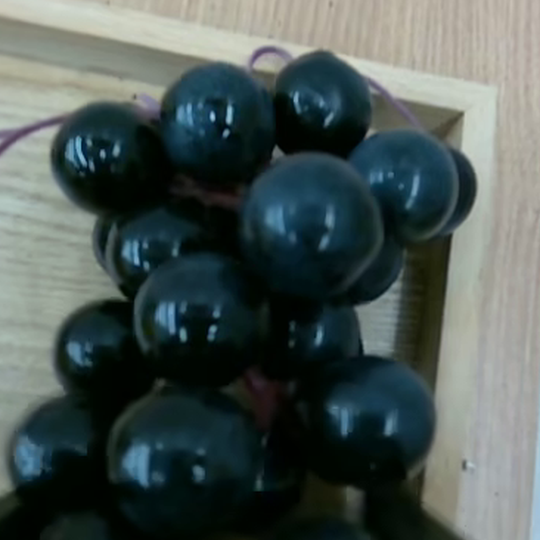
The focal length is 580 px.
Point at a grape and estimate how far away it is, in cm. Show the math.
Pixel: (247, 323)
Edge pixels: (133, 317), (263, 317)
Apparent size = 263 − 133 = 130 px
Real size ≈ 2.0 cm
Depth = focal length × real size ÷ apparent size = 580 × 2.0 ÷ 130 = 8.9 cm
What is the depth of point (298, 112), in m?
0.10
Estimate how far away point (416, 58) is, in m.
0.16
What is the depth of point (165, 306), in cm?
8.4
